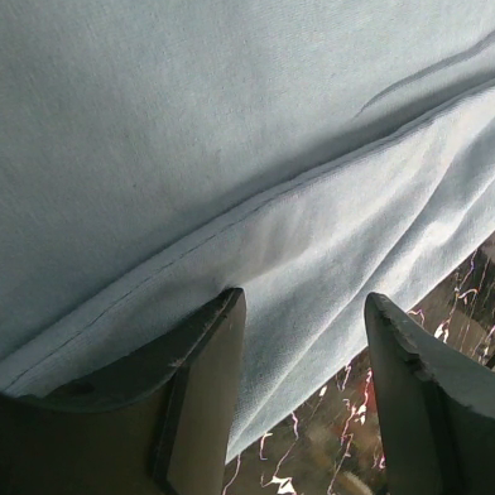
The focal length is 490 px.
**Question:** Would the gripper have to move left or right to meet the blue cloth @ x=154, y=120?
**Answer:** Left

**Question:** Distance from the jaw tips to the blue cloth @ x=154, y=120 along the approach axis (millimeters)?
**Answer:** 7 millimeters

